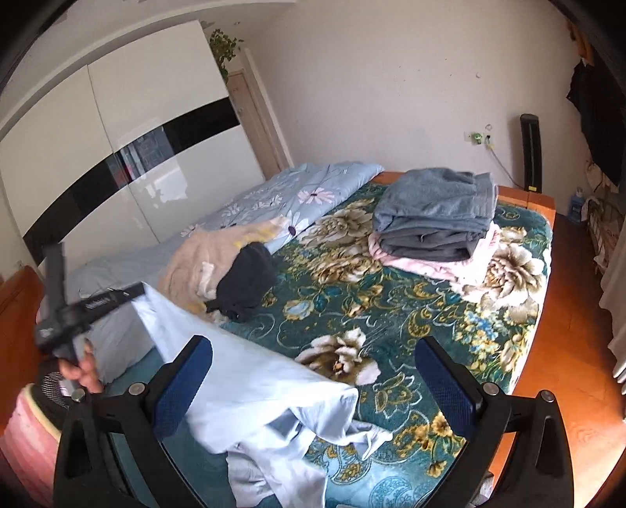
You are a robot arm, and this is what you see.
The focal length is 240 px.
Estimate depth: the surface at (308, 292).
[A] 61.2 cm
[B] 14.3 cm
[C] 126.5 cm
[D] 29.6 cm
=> A
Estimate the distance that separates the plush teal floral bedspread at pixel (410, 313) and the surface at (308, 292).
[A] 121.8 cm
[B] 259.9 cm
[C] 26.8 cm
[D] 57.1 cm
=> C
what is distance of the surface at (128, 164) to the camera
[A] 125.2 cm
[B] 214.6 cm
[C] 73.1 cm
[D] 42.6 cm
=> A
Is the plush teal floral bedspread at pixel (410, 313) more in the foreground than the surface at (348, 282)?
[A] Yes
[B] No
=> A
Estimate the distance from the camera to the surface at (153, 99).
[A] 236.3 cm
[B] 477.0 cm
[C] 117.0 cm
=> C
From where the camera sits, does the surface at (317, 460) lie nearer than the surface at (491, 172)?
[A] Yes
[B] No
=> A
